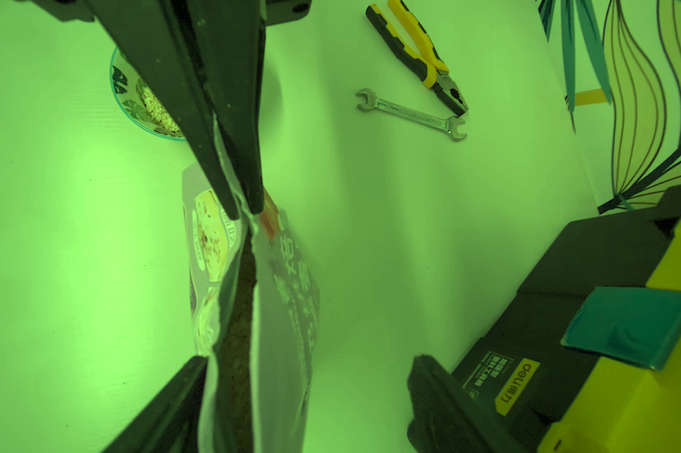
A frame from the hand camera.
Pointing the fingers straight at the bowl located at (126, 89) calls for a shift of 167 millimetres to the left and 61 millimetres up.
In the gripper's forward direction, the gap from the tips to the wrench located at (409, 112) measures 309 millimetres.
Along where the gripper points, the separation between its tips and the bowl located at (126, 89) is 210 millimetres.
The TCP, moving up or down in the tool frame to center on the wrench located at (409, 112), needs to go 27 millimetres up.
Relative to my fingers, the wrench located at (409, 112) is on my right.
